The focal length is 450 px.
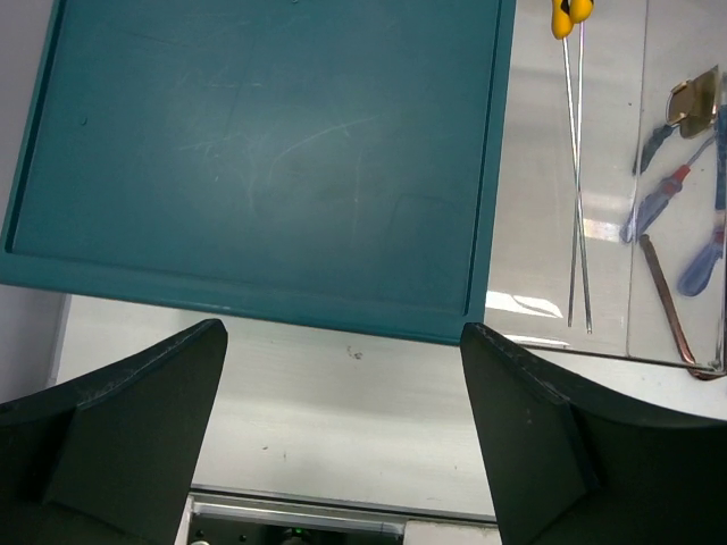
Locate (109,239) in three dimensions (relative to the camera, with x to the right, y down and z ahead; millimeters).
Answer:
(-113, -19, 200)

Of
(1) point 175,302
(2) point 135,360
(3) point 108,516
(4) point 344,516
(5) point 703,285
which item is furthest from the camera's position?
(5) point 703,285

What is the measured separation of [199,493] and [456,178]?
1.240 feet

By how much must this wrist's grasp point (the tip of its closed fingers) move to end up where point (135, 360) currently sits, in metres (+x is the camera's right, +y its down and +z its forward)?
(-0.046, 0.002, -0.047)

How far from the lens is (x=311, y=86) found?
213 millimetres

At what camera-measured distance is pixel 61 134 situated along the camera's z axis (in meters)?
0.203

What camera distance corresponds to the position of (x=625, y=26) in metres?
0.477

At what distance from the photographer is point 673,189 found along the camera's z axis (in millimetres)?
453

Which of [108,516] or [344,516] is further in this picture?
[344,516]

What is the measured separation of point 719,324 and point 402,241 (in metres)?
0.427

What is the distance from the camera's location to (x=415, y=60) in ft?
0.712

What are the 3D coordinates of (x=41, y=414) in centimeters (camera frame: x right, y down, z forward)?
(-4.8, 2.1, 6.7)

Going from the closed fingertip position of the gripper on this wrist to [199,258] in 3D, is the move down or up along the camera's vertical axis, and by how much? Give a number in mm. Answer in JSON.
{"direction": "up", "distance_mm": 27}

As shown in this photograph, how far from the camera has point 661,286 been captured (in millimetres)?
448

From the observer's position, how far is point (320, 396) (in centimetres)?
42.5

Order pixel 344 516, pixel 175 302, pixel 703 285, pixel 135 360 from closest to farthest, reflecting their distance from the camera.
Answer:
1. pixel 135 360
2. pixel 175 302
3. pixel 344 516
4. pixel 703 285

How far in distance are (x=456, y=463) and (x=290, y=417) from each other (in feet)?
0.542

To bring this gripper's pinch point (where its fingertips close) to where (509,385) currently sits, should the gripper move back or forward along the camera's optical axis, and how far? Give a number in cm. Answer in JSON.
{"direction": "back", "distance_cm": 4.4}

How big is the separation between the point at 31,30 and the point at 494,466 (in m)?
0.496

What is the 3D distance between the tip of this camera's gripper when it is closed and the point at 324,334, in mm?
285

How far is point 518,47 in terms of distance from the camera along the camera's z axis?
1.540 ft

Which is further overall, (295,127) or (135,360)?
(295,127)

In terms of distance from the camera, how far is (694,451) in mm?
49

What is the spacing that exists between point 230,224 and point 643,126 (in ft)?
1.532

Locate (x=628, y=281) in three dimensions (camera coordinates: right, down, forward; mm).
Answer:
(276, 1, 448)

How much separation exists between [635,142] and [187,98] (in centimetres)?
45.6

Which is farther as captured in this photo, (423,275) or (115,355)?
(115,355)
